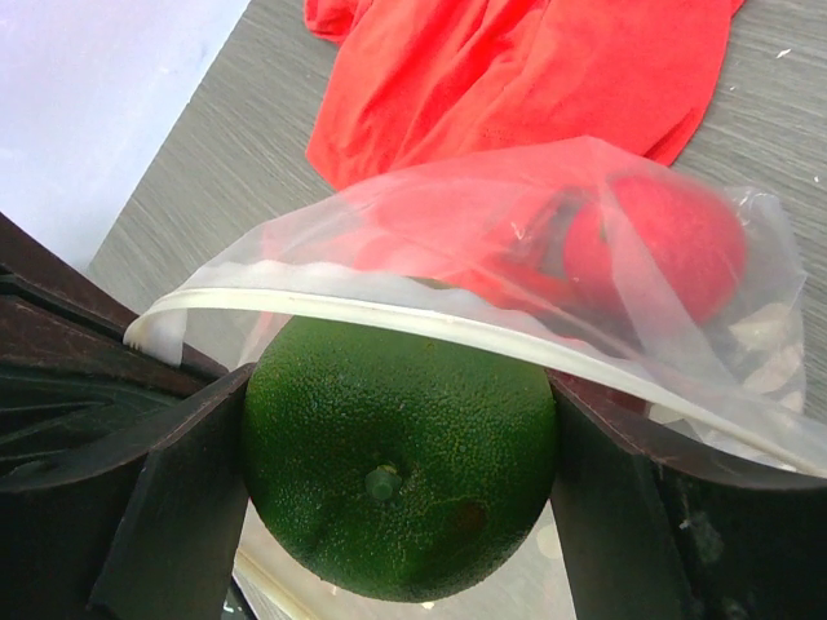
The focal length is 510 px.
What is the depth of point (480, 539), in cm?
10.0
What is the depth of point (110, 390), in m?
0.114
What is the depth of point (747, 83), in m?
0.279
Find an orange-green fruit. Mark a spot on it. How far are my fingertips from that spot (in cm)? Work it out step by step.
Where the fingertips would meet: pixel (399, 376), depth ≈ 14.9 cm
Orange-green fruit: pixel (401, 451), depth ≈ 10.0 cm
Ahead = object depth − fingertip depth = 10.0 − 14.9 = -4.9 cm
Right of the fingertips ≈ 0.1 cm
Down from the fingertips ≈ 0.9 cm
Straight-line distance = √(ahead² + right² + down²) = √((-4.9)² + 0.1² + 0.9²) = 5.0 cm
